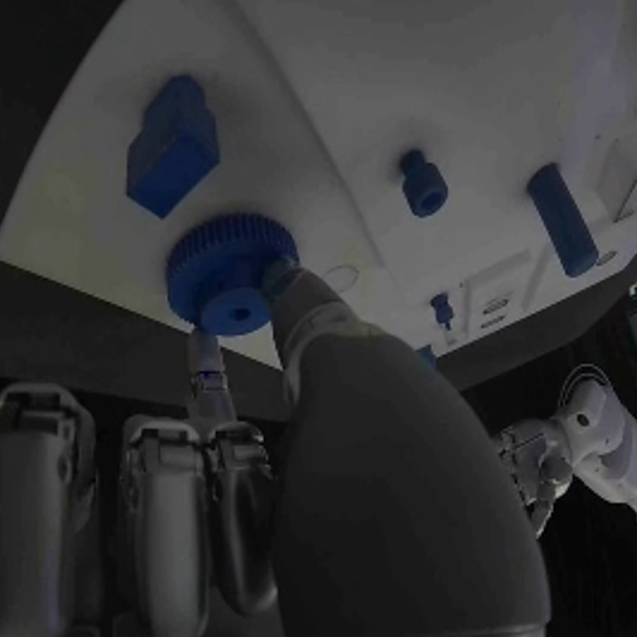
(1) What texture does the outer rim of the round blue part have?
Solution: Its rim is ridged with many small, evenly spaced teeth.
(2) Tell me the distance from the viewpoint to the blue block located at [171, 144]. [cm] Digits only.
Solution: 6.2
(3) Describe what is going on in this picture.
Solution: A robotic hand is gripping a blue toothed gear at a white surface that has several other blue parts on it. Another robotic hand is visible at the lower right. The scene is dimly lit, with dark areas around the white surface.
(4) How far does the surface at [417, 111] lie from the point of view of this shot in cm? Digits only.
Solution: 8.9
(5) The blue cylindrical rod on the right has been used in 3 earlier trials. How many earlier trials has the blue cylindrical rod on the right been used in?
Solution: It has been used in 3 earlier trials.
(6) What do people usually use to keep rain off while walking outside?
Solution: An umbrella
